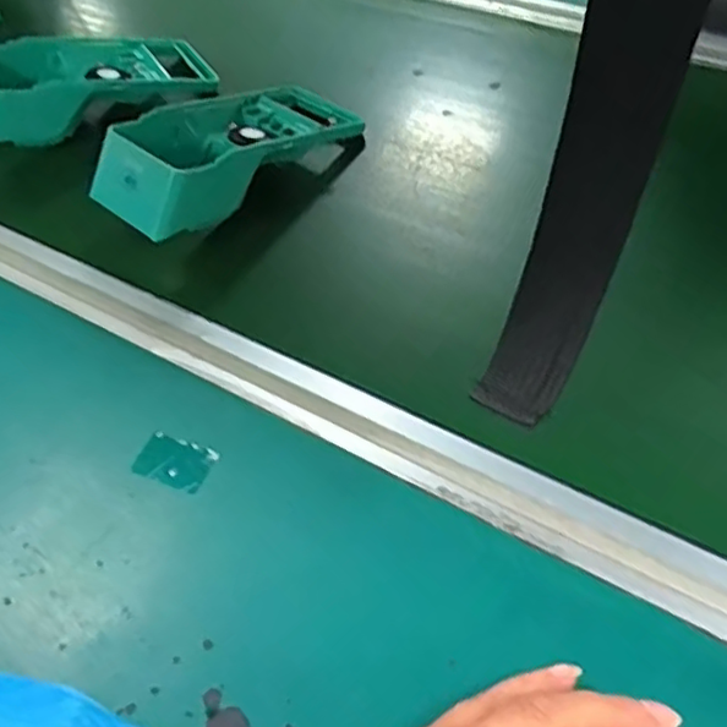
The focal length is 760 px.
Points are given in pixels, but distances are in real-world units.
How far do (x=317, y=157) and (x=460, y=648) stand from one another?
35.4 centimetres

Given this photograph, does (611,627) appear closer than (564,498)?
Yes

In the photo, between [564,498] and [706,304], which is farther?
[706,304]

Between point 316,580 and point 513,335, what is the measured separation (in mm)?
158

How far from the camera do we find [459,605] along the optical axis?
325mm

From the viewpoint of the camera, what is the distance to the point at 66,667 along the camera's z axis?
32.5cm

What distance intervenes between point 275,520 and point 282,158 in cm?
27.2

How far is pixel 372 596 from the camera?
329 millimetres

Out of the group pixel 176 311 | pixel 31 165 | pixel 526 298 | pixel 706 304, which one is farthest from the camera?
pixel 706 304

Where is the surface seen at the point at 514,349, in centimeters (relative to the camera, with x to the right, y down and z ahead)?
(4.7, -0.4, 23.9)

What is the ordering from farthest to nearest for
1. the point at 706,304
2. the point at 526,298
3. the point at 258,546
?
the point at 706,304, the point at 258,546, the point at 526,298

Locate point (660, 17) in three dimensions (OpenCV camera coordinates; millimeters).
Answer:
(63, -73, 162)

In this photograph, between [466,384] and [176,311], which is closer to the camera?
[176,311]

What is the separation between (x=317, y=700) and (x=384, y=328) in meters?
0.369

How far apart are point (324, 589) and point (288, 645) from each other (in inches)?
1.09

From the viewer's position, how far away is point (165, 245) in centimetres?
47.8

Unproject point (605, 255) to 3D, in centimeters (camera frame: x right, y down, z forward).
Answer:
(6.6, -3.0, 20.9)

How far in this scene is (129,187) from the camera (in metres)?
0.472

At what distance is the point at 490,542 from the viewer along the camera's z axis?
347mm

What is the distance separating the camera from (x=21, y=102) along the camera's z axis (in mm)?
555

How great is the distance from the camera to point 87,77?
603 millimetres

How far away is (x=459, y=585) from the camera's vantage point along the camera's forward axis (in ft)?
1.085
